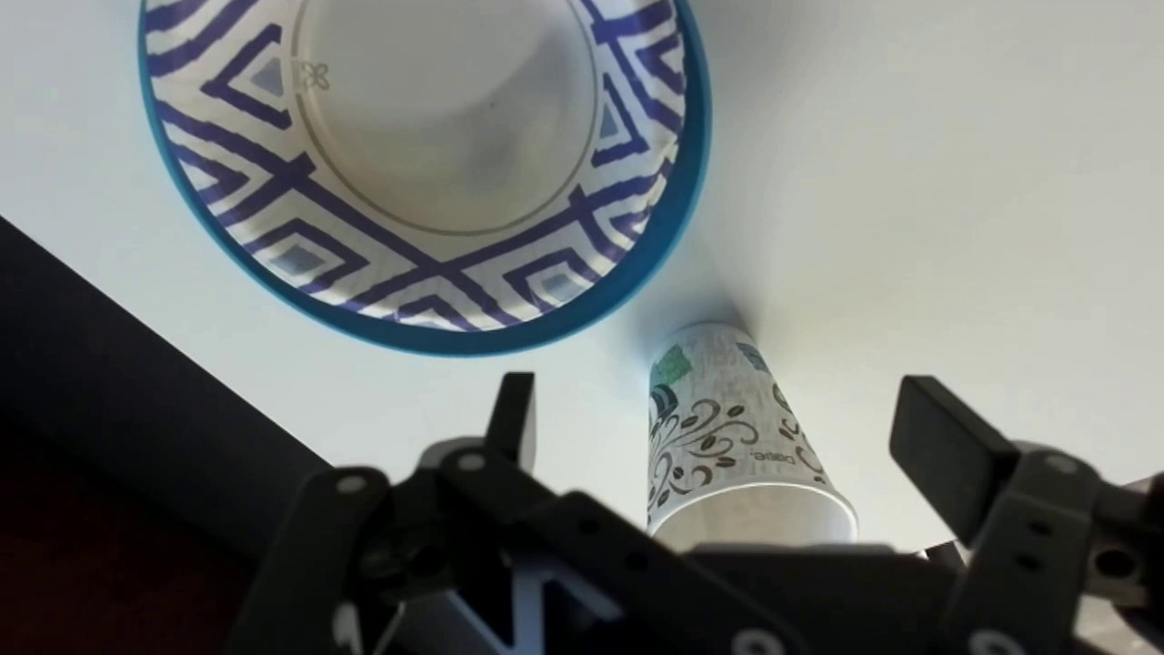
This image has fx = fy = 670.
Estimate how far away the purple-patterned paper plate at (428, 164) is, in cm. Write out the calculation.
Physical size: about 17.2 cm
Edges: (172, 178), (703, 178)
Size in the image = 703 - 172 = 531 px
Depth = focal length * physical size / size in the image = 670 * 17.2 / 531 = 21.7 cm
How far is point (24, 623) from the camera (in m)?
0.694
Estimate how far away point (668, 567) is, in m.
0.084
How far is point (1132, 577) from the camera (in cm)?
11.3
